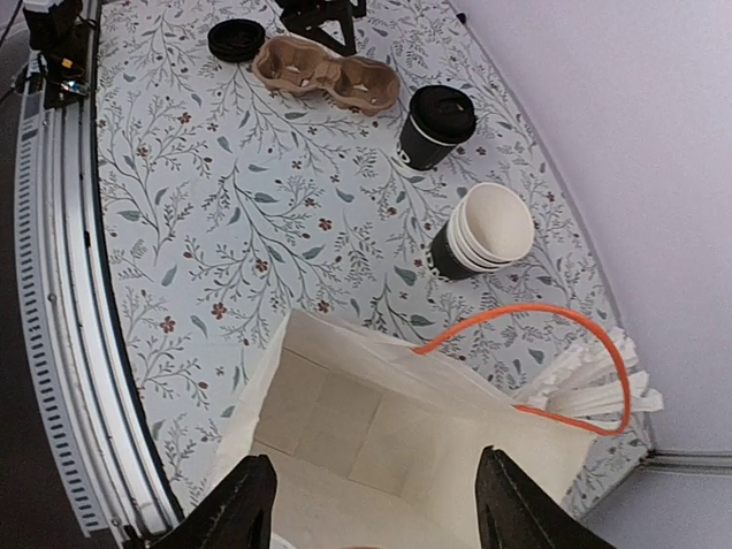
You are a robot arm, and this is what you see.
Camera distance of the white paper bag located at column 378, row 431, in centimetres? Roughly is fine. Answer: 44 centimetres
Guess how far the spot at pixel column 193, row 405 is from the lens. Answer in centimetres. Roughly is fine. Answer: 39 centimetres
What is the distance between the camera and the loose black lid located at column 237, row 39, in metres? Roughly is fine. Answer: 0.52 metres
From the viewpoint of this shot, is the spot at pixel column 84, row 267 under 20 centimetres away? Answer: no
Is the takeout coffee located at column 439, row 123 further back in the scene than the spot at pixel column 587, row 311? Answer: no
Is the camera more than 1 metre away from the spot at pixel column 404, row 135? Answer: no
